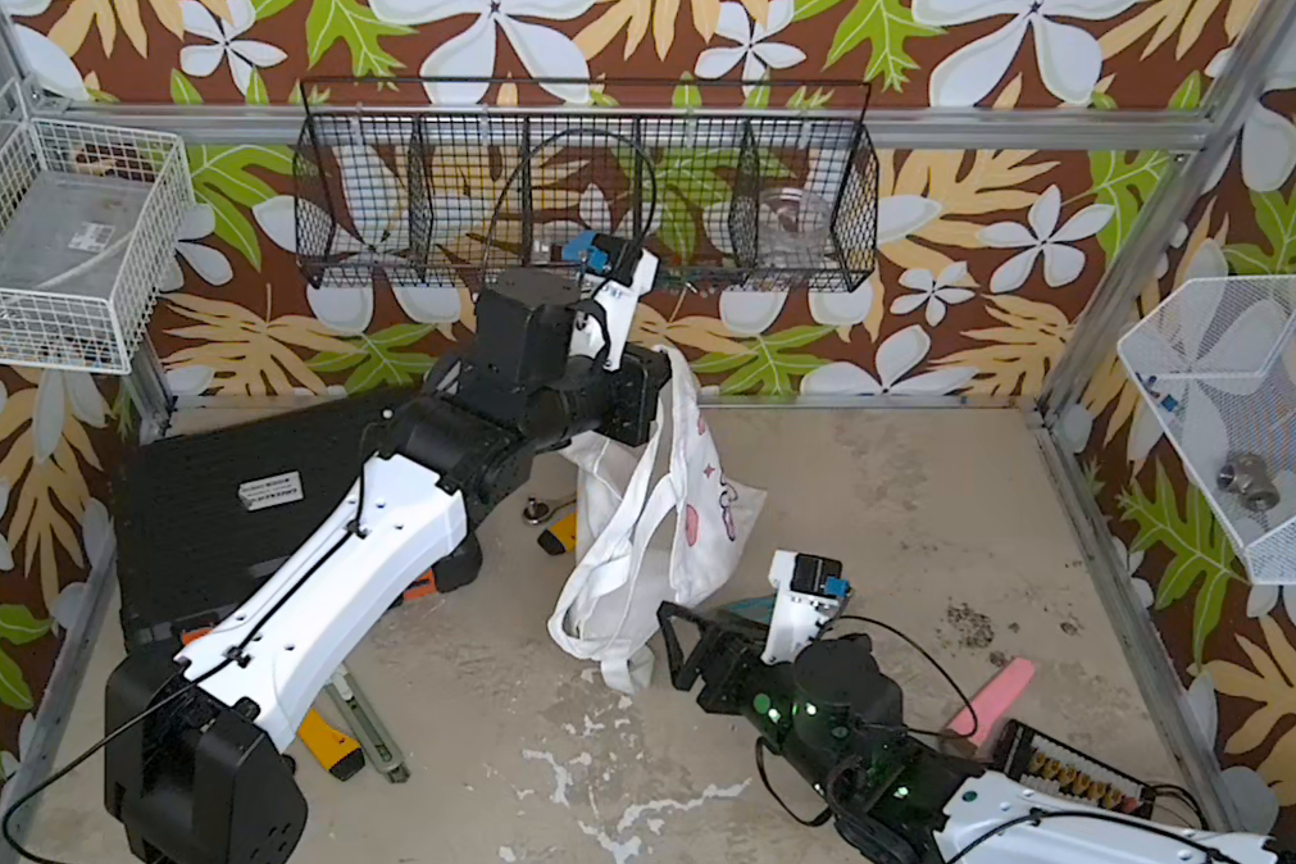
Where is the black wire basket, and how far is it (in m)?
(706, 186), 0.993 m
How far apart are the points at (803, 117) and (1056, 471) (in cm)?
58.7
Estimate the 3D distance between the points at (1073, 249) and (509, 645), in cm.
79.7
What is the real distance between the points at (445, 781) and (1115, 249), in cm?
96.4
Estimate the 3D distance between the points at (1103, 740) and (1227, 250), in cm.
51.6
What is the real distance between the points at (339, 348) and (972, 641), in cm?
83.0
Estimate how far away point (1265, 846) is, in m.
0.478
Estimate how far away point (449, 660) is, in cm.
100.0
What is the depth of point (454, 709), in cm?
96.7
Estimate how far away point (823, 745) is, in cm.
64.7
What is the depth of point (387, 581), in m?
0.534
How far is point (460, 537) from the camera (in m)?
0.591
